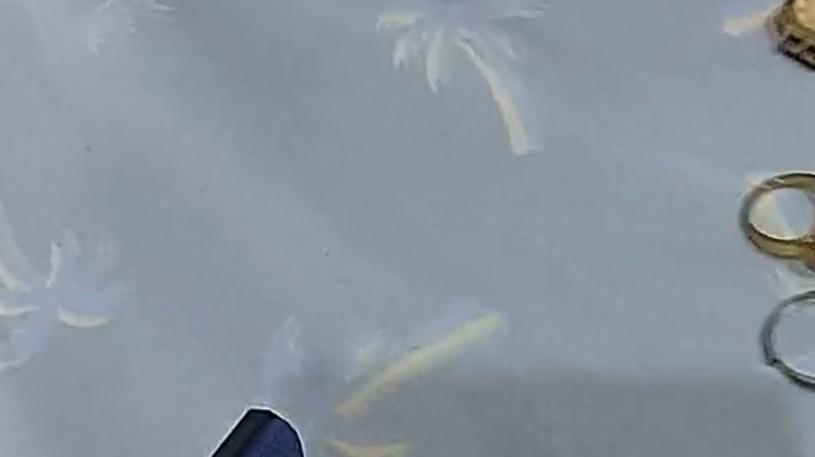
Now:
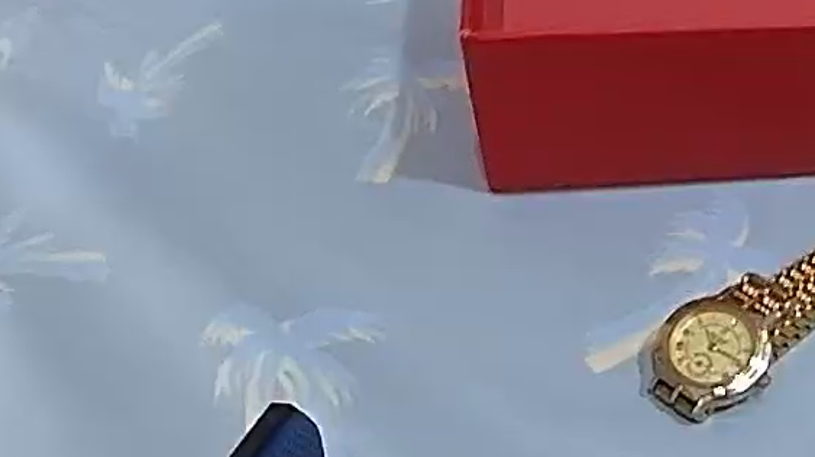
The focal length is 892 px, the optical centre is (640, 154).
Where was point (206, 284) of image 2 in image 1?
out of view
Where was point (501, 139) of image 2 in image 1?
out of view
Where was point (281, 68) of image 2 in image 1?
out of view
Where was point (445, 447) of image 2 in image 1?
[613, 91]
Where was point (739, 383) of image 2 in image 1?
out of view
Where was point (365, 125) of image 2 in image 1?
out of view
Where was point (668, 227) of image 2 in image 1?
out of view
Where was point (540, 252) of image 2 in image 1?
out of view
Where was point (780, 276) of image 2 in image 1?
out of view
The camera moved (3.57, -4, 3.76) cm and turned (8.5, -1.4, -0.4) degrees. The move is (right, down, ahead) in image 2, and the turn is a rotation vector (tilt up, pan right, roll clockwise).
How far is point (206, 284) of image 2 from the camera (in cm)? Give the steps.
In image 1: out of view, so can't triangulate
Depth ≈ 18.6 cm
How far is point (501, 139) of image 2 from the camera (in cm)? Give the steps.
In image 1: out of view, so can't triangulate
Depth ≈ 20.1 cm
